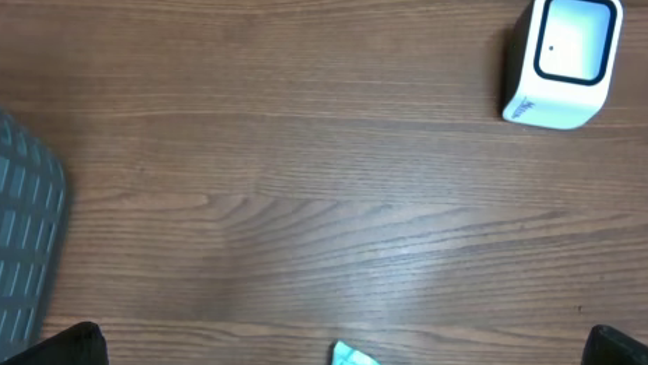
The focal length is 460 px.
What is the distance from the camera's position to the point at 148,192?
465mm

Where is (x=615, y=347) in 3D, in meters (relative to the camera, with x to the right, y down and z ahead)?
(0.053, 0.030, 0.079)

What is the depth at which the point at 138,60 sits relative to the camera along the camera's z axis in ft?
1.638

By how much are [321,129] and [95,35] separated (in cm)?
27.0

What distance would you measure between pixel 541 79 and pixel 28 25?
54.5 centimetres

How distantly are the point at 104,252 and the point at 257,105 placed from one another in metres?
0.213

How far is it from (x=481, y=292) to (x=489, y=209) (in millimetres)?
87

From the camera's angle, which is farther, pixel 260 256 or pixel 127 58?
pixel 127 58

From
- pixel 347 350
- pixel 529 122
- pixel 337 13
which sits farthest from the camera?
pixel 337 13

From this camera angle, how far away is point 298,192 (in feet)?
1.537

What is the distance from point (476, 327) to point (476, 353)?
2.4cm

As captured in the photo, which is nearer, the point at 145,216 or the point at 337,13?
the point at 145,216

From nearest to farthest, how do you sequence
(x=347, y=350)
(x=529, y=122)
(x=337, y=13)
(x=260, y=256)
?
(x=347, y=350) → (x=260, y=256) → (x=529, y=122) → (x=337, y=13)

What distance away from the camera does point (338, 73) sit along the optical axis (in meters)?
0.502

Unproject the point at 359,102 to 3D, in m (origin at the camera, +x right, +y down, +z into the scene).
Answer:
(0.039, -0.086, 0.494)

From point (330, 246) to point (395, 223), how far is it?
2.82 inches

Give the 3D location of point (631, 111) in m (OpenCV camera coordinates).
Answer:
(0.350, -0.081, 0.500)

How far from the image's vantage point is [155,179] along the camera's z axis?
1.536 ft

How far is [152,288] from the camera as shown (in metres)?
0.443

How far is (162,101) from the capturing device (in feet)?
1.604

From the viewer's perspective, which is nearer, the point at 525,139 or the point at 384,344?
the point at 384,344

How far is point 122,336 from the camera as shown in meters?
0.432

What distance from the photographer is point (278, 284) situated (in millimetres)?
447
